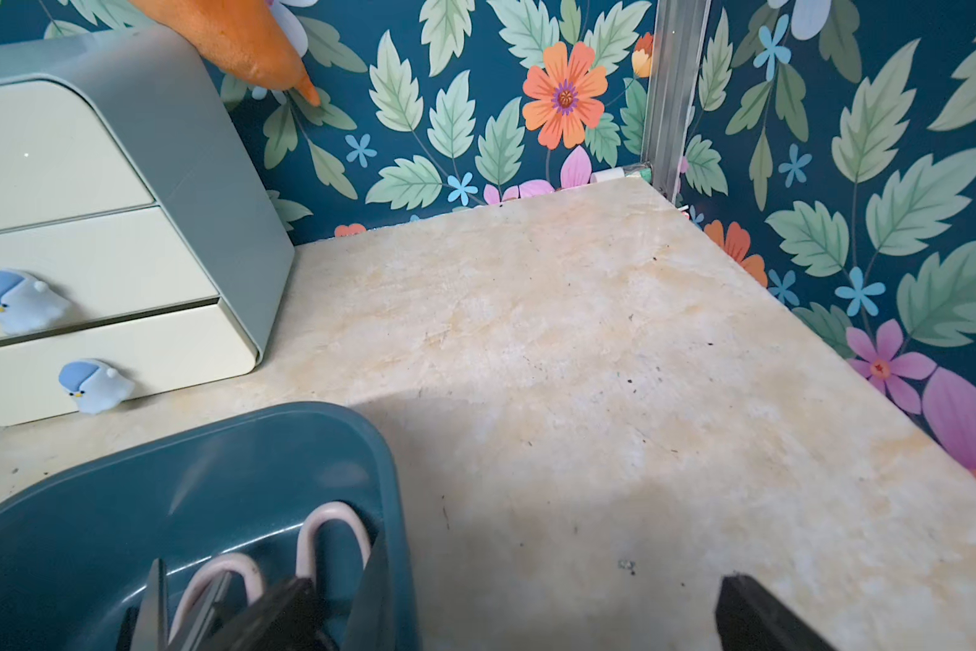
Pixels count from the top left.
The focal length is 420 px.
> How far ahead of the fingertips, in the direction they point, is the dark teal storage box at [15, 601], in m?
0.037 m
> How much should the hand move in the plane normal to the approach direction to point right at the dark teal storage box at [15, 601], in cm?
Left by 18.2 cm, down by 5.5 cm
